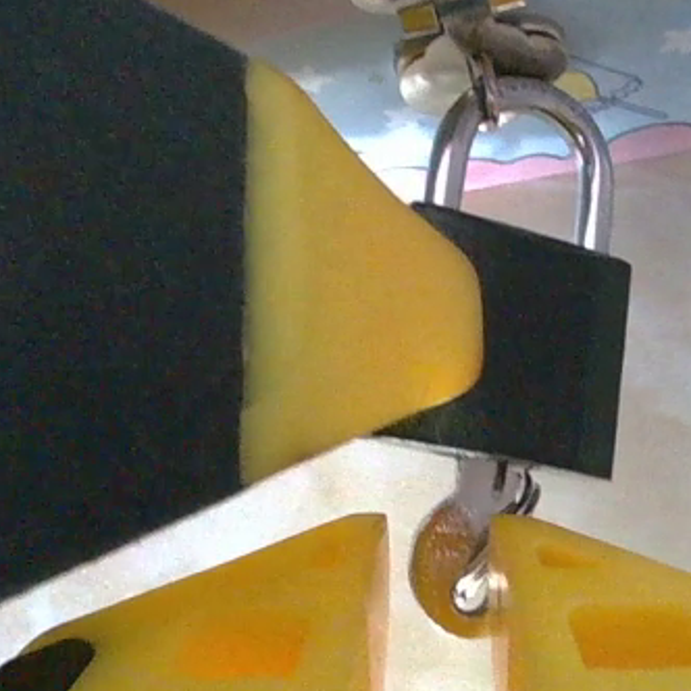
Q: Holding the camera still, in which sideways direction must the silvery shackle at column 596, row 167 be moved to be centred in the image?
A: left
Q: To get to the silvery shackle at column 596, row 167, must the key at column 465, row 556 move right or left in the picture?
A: right
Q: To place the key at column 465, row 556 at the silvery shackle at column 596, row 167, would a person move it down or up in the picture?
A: up
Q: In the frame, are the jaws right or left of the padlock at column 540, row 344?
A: left
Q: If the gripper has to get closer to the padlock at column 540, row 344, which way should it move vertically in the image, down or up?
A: up
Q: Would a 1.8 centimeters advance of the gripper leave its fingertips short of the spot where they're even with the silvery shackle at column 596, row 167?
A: yes
